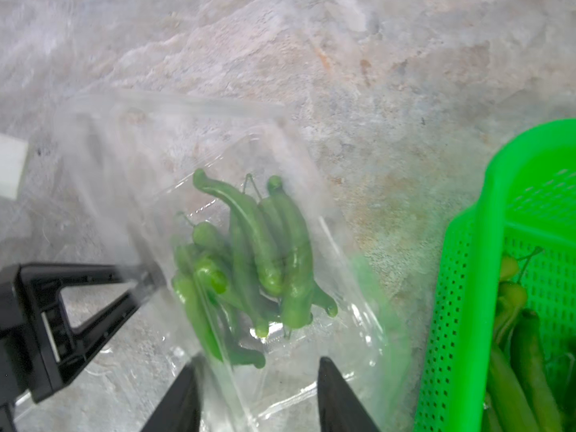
Tell me: does a rightward step of the gripper take it away from the pepper located at (x=527, y=355)? Return JSON.
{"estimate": false}
In this photo, is the gripper on the right or the left side of the green basket located at (x=575, y=194)? Return JSON.
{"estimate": "left"}
Vertical direction only, in the image: which way is the green basket located at (x=575, y=194) from the pepper located at (x=527, y=355), up or down? Return JSON.
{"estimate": "up"}
Quick check: if the gripper pushes 8.8cm straight ahead, do the fingertips stop short of the green basket located at (x=575, y=194)? Return JSON.
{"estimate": true}
